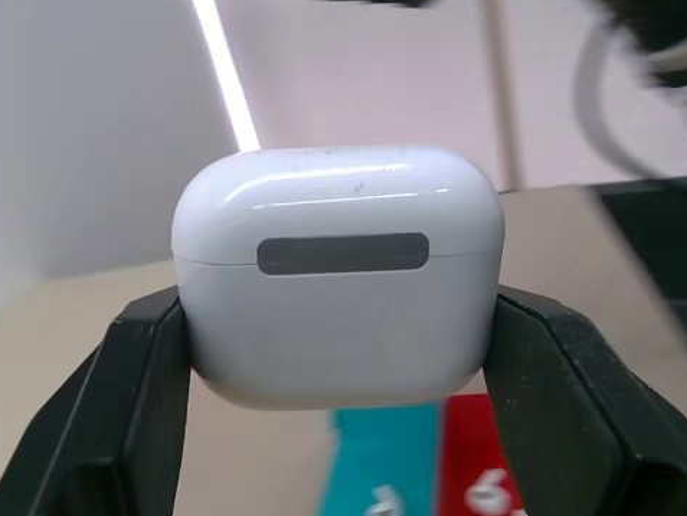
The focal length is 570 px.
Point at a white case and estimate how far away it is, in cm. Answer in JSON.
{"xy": [339, 268], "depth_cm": 8.5}
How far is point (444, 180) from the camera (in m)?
0.08
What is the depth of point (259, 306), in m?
0.09
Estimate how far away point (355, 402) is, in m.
0.10
